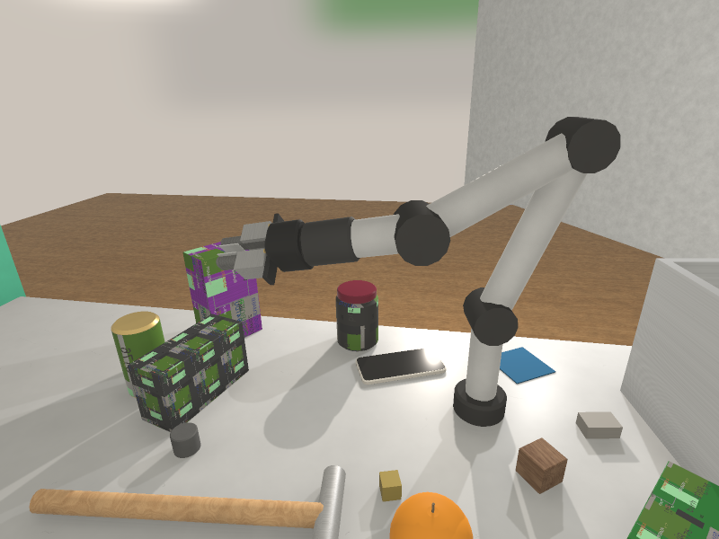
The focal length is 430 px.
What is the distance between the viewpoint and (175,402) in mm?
585

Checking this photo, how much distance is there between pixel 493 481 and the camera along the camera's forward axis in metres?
0.512

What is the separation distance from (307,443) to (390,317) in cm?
198.4

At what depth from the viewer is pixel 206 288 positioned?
73.2cm

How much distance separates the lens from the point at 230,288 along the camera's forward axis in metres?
0.768

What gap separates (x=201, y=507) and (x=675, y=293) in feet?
2.022

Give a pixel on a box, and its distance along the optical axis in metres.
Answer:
(189, 371), 0.598 metres

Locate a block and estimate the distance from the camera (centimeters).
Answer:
[541, 465], 48.6 centimeters

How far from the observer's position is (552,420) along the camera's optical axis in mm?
603

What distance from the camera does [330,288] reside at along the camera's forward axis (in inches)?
114.96

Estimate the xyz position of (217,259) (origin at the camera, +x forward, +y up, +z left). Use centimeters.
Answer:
(51.2, 1.2, 17.0)

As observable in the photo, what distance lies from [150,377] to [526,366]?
1.898 feet

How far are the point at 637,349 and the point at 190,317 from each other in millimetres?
806

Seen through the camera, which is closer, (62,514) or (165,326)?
(62,514)

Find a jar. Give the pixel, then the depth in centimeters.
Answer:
(357, 315), 73.5 centimeters

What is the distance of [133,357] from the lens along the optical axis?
62.7cm

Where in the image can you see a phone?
(399, 366)

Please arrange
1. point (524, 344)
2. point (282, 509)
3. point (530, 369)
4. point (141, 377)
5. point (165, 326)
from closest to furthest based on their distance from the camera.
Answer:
point (282, 509) → point (141, 377) → point (530, 369) → point (524, 344) → point (165, 326)

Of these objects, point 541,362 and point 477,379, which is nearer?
point 477,379

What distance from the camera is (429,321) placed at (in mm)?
2492

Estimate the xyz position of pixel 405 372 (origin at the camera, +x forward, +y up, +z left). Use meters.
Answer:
(0.698, -0.168, -0.076)
